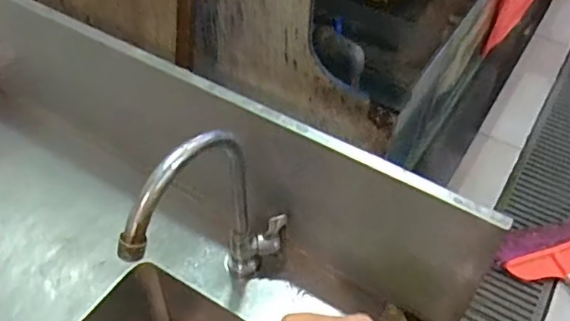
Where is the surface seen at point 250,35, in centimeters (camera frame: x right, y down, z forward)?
(-7.0, -25.5, 117.3)

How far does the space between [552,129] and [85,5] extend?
4.666 feet

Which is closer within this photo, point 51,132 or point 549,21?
point 51,132

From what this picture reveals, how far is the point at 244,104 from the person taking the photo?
63.0cm

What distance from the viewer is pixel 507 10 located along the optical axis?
1739 mm

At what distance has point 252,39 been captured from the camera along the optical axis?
3.863 feet

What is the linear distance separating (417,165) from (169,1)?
750 millimetres

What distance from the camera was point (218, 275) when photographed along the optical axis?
734 millimetres

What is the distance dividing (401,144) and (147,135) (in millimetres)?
773

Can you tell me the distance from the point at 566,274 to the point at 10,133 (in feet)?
4.17

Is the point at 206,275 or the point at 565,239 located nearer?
the point at 206,275

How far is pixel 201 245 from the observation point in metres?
0.76

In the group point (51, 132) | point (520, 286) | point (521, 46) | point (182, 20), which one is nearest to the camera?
point (51, 132)

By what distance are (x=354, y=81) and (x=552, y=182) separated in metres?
0.81

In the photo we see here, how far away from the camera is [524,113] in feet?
6.12

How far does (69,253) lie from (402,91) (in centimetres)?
93.4

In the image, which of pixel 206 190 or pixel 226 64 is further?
pixel 226 64

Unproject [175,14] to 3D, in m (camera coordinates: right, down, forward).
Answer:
(-0.207, -0.277, 1.090)

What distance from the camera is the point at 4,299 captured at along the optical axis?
0.71m

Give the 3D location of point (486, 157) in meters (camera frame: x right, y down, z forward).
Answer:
(0.591, -0.008, 1.686)

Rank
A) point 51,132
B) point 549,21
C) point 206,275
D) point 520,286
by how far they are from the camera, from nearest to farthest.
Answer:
point 206,275, point 51,132, point 520,286, point 549,21

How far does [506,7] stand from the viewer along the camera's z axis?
5.669 ft

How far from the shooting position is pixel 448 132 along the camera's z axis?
61.15 inches
